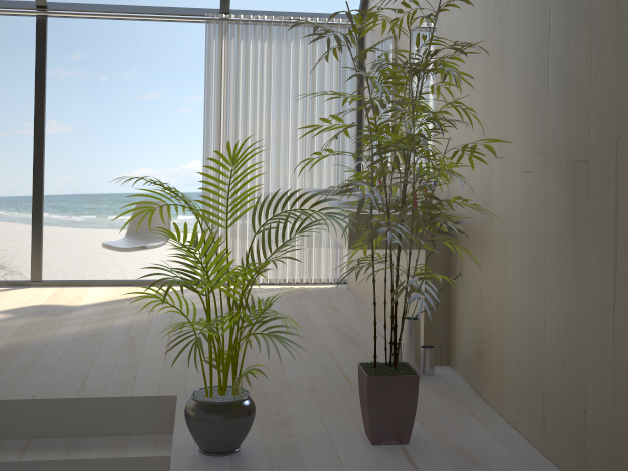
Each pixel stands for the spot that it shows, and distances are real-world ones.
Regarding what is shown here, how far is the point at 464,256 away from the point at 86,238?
1355 centimetres

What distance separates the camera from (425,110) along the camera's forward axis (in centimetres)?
316

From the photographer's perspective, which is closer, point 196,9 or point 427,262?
point 427,262

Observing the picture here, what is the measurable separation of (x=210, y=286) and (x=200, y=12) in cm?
414

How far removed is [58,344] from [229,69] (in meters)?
2.66

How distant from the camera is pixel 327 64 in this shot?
272 inches

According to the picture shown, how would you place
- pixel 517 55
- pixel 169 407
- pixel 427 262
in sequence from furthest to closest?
pixel 427 262, pixel 169 407, pixel 517 55

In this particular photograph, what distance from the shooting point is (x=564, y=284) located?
315 cm

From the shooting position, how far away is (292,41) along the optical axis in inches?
270

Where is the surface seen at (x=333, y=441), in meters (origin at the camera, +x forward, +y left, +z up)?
(3.50, -0.08, -0.78)

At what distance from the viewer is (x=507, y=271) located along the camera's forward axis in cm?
373

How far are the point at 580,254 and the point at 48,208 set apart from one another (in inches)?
586

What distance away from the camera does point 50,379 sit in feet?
14.2

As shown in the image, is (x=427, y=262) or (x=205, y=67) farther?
(x=205, y=67)

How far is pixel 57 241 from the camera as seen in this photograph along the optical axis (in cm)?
1681

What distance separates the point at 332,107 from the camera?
6.91 meters

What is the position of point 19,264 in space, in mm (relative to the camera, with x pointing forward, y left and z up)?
(16646, 5376, -501)

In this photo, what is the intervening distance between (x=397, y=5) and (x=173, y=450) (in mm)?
3502

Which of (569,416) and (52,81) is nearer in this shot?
(569,416)

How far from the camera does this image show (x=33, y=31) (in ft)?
53.3

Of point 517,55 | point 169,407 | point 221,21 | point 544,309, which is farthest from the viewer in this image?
point 221,21

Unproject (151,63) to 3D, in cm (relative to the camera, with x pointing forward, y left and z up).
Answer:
(1680, 309, 326)

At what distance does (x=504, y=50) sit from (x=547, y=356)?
1290mm
